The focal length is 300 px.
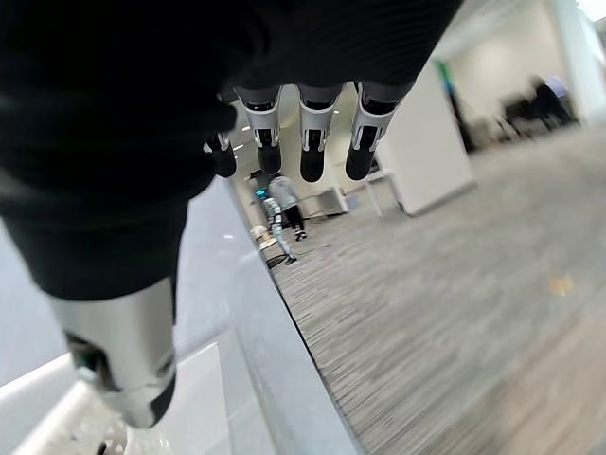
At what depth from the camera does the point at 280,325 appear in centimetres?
58.3

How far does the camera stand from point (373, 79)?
8.5 cm

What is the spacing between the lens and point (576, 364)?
3.344ft

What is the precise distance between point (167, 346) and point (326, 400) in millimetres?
607

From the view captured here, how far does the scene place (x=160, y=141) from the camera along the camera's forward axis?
57 mm

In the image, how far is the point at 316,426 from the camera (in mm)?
598

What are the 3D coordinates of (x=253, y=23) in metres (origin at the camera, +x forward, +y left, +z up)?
(0.058, 0.007, 0.042)

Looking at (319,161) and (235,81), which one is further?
(319,161)

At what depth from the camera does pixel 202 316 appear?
54.4 centimetres

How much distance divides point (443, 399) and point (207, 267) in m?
1.072

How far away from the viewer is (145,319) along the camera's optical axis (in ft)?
0.253

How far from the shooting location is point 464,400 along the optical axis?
3.540ft

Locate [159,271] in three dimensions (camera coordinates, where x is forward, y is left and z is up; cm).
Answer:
(7.2, 3.1, -0.7)

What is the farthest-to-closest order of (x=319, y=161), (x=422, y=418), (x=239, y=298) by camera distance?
(x=422, y=418)
(x=239, y=298)
(x=319, y=161)

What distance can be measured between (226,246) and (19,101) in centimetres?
52.3

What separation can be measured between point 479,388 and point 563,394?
242 mm

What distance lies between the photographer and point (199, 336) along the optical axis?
21.35 inches

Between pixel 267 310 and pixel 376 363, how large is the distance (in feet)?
3.624

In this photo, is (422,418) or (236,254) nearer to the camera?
(236,254)

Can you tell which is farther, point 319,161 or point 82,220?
point 319,161

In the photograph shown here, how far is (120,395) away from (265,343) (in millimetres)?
517

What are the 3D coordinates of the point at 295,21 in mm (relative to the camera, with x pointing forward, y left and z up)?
(62, -2, 45)

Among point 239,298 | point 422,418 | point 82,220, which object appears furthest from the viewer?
point 422,418
